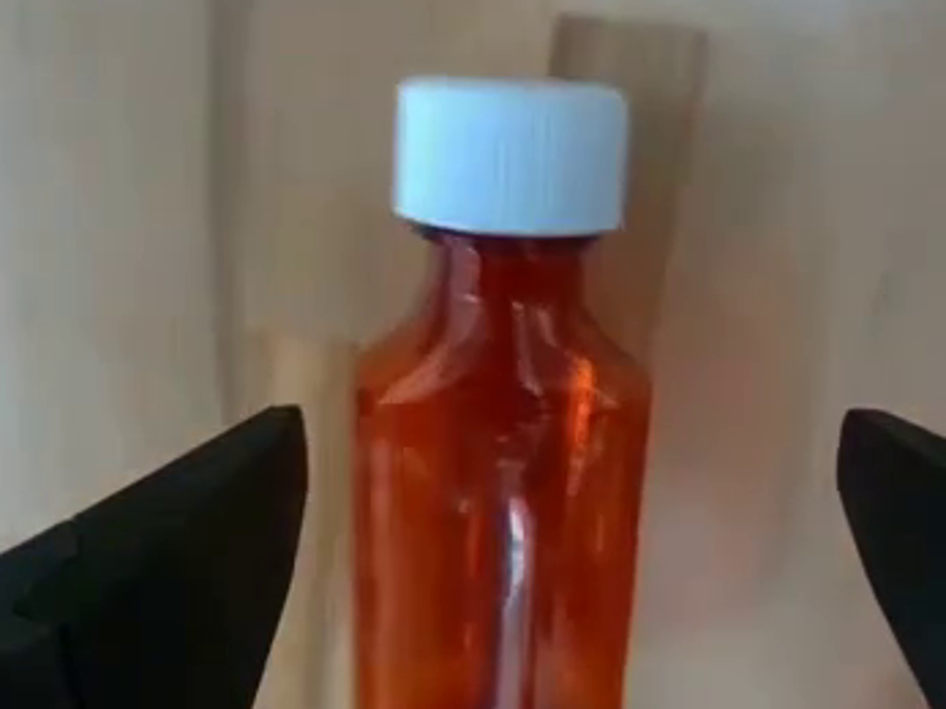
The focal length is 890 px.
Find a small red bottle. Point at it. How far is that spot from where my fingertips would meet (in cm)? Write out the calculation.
Where the fingertips would meet: at (580, 446), depth ≈ 11.0 cm
Small red bottle: at (502, 486), depth ≈ 11.1 cm
Ahead = object depth - fingertip depth = 11.1 - 11.0 = 0.1 cm
Right of the fingertips ≈ -1.0 cm
Down from the fingertips ≈ 0.5 cm
Straight-line distance = sqrt(ahead^2 + right^2 + down^2) = sqrt(0.1^2 + (-1.0)^2 + 0.5^2) = 1.1 cm
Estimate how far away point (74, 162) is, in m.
0.137
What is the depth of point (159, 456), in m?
0.151
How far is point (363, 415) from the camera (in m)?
0.116
